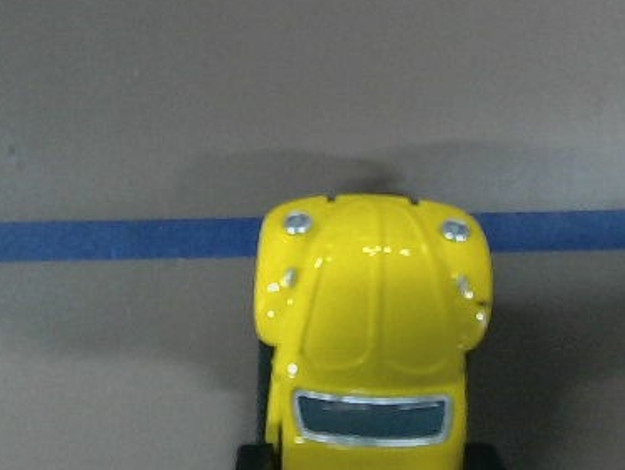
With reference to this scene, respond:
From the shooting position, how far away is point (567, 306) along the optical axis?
0.647 ft

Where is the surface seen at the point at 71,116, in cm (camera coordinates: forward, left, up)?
(18.8, 5.9, 2.9)

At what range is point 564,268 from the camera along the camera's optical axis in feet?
0.640

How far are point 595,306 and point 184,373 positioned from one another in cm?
10.6

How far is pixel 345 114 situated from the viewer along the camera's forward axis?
0.188m

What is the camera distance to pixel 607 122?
0.618 ft

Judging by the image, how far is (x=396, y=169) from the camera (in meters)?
0.190

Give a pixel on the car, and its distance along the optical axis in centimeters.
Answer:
(371, 372), 14.8 centimeters

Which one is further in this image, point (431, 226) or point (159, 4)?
point (159, 4)

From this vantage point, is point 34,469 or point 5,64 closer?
point 5,64

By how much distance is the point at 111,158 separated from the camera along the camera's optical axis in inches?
7.49

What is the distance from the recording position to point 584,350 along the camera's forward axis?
199mm

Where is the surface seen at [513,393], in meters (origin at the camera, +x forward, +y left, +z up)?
(0.202, -0.052, -0.041)

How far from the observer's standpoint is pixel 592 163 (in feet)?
0.624

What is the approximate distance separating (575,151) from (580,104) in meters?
0.011

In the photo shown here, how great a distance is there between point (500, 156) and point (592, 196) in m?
0.025

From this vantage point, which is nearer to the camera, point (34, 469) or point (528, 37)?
point (528, 37)

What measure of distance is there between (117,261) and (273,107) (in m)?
0.055
